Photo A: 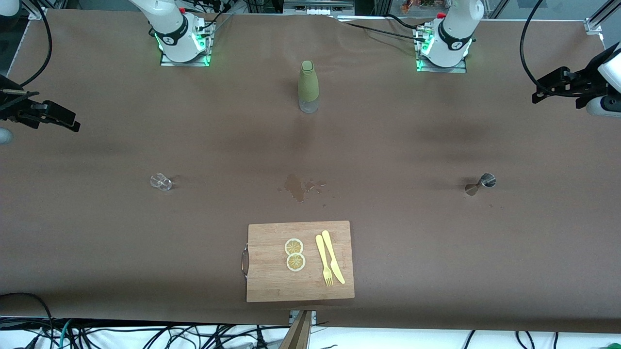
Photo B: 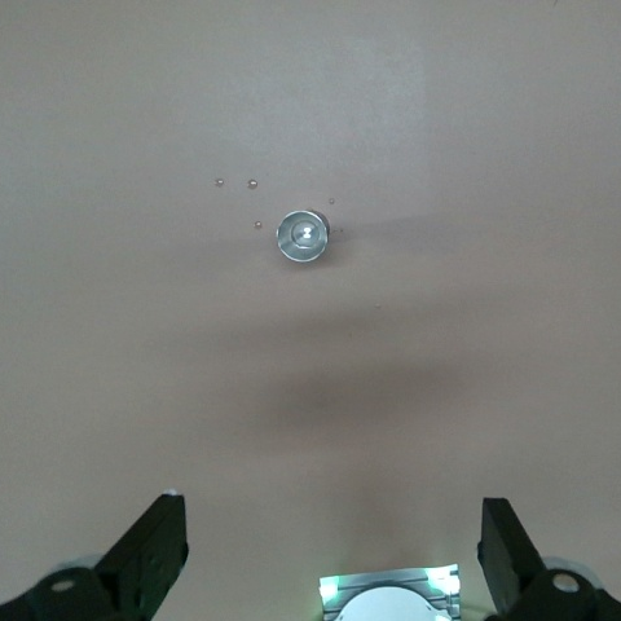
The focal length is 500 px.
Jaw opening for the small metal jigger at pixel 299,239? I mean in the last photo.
4.9 cm
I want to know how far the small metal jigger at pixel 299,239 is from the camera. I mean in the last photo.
47.4 cm
